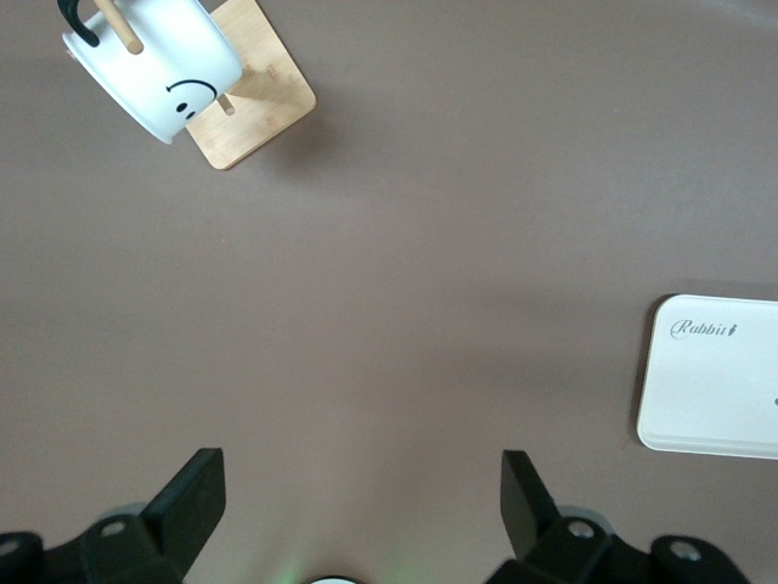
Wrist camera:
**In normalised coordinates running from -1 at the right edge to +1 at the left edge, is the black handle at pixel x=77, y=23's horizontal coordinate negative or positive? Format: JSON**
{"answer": "positive"}

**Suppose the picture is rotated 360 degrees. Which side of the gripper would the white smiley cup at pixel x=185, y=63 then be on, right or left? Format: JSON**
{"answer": "left"}

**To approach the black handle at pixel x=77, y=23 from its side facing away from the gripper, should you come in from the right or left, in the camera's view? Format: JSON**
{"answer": "left"}

